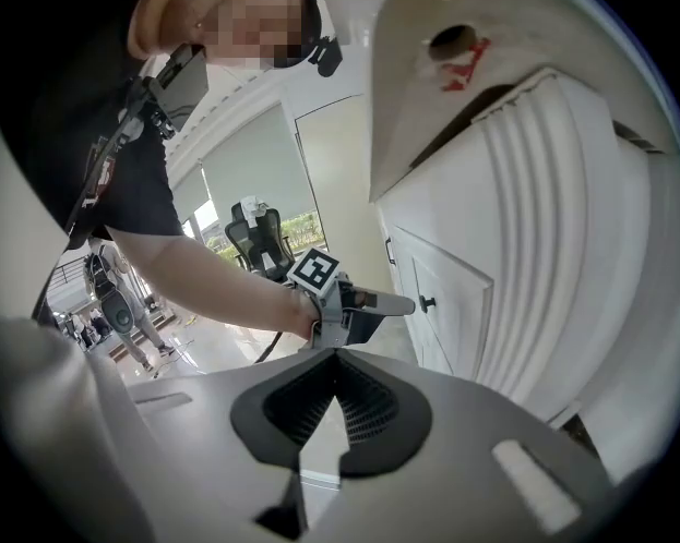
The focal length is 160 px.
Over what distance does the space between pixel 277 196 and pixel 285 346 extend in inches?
73.56

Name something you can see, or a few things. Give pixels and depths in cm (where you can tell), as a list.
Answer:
- office chair (258, 238): 141.4 cm
- fluted white corner post (561, 233)
- forearm (202, 266)

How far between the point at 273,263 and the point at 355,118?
1.512 metres

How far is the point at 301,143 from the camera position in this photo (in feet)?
3.990

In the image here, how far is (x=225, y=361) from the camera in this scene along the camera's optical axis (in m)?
1.247

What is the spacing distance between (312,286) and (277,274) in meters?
1.457

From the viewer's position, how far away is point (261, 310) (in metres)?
0.207

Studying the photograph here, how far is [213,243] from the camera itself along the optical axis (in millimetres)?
2613

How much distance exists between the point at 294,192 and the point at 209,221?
1.832 m

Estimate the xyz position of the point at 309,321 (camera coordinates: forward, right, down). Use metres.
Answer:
(0.220, -0.042, 0.069)

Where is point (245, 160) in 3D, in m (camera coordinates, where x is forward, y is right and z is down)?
(1.915, -1.391, -1.611)

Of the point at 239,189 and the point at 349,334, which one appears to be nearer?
the point at 349,334

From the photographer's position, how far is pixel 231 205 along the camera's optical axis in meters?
2.198

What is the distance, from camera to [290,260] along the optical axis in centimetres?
167.8

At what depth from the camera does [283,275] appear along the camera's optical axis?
1580 mm

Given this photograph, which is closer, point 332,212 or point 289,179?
point 332,212

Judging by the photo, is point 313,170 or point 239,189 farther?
point 239,189

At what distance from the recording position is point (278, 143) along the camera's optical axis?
1775 millimetres
